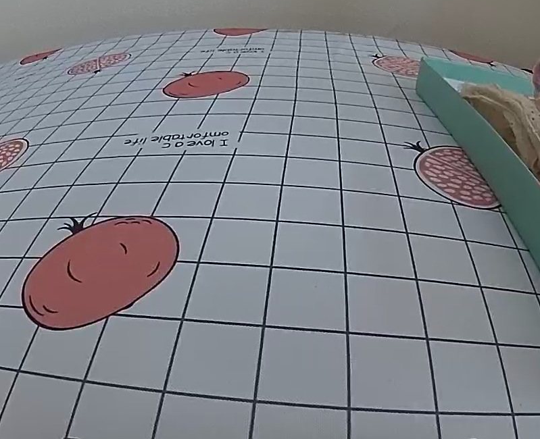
Which is the more distant of the spot at pixel (144, 132) and the spot at pixel (74, 182)? Return JSON.
Answer:
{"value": "spot at pixel (144, 132)"}
Can you tell if the spot at pixel (144, 180) is closer to the camera than the spot at pixel (249, 403)? Return JSON.
Answer:
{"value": false}
How far is the spot at pixel (410, 331) from where the picture was taken in m? Round it. Return JSON.
Answer:
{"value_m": 0.14}
